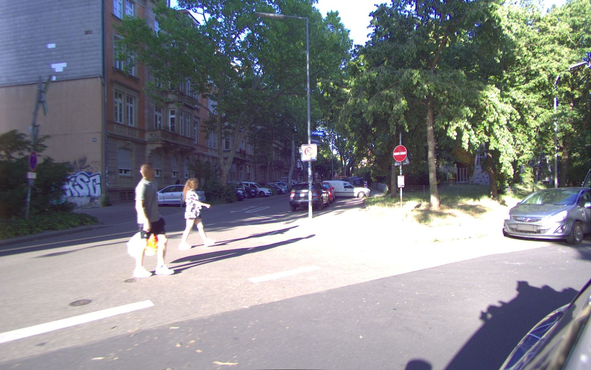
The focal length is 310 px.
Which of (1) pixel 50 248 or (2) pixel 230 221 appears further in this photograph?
(2) pixel 230 221

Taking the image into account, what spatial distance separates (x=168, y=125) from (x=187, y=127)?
2013 millimetres

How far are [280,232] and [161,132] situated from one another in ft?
59.1

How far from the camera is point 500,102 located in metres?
10.6

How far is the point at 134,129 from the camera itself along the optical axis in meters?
23.1

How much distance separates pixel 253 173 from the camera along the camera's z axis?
50.4 metres

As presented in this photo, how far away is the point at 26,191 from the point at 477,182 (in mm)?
29109

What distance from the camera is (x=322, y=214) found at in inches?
523

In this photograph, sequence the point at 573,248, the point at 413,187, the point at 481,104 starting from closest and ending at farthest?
the point at 573,248 < the point at 481,104 < the point at 413,187

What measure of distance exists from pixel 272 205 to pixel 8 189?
12781 millimetres

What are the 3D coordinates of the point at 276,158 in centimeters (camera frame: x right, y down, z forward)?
(-319, -460, 6456)

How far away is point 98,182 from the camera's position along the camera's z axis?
20.0 meters

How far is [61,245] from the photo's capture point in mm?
7439

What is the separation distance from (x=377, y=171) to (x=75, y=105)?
20.9m

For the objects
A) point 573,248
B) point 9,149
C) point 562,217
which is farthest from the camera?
point 9,149

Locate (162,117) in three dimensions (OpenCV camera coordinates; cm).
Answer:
(-1102, -523, 2616)

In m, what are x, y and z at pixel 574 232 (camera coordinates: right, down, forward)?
(7.33, 1.26, 7.91)

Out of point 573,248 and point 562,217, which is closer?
point 573,248

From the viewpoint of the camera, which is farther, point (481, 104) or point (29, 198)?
point (481, 104)

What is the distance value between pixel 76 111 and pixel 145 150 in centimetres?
514

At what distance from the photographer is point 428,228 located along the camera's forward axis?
33.0 ft

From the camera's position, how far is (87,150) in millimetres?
20218

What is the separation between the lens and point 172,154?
2759 cm
